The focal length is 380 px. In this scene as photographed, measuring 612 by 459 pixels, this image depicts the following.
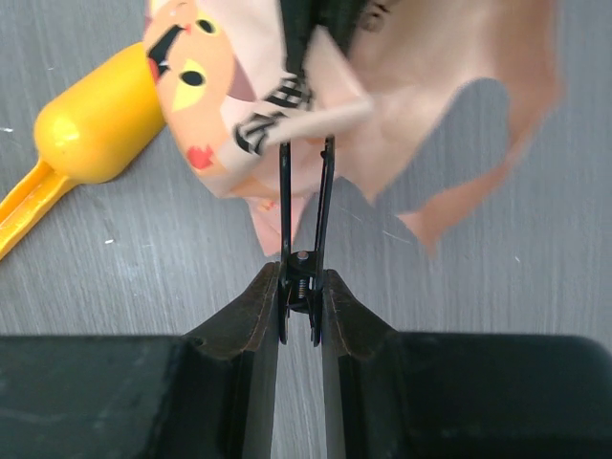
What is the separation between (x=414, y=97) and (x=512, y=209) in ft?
0.861

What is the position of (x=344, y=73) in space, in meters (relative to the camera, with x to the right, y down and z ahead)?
(0.012, -0.048, 0.116)

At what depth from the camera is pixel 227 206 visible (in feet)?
0.993

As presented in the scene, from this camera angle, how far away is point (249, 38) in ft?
0.505

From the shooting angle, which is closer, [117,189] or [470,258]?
[117,189]

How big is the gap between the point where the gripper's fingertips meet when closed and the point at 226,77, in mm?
88

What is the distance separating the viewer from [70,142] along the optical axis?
23.6cm

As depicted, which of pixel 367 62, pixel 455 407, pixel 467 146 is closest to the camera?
pixel 455 407

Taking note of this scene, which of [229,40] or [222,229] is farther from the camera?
[222,229]

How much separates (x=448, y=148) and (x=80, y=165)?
0.939 feet

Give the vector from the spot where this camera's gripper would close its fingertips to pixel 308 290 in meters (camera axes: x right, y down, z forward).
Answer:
(0.003, 0.003, -0.017)

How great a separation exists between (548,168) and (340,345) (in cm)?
36.2

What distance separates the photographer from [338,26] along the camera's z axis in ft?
0.356

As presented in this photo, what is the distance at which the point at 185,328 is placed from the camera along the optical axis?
315 mm

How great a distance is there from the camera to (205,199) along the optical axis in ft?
0.980

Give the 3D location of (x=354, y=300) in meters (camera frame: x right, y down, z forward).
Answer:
(0.013, 0.020, 0.105)

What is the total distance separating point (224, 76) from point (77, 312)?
24.2 centimetres

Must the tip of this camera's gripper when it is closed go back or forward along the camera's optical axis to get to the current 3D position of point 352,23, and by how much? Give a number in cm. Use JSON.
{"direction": "back", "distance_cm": 4.2}

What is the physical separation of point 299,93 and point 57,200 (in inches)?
8.94

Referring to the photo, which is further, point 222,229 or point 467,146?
point 467,146

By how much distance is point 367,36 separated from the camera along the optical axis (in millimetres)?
129

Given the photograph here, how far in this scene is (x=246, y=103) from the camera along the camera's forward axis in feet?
0.500

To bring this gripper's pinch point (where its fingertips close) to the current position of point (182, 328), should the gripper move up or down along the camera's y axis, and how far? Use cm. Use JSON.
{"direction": "down", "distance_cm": 6.6}

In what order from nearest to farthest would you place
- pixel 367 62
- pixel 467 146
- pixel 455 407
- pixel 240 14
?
1. pixel 455 407
2. pixel 367 62
3. pixel 240 14
4. pixel 467 146

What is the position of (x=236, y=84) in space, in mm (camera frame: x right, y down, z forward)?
(-30, -60, 156)

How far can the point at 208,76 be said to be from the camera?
16.1 centimetres

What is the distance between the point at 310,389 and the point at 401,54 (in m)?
0.302
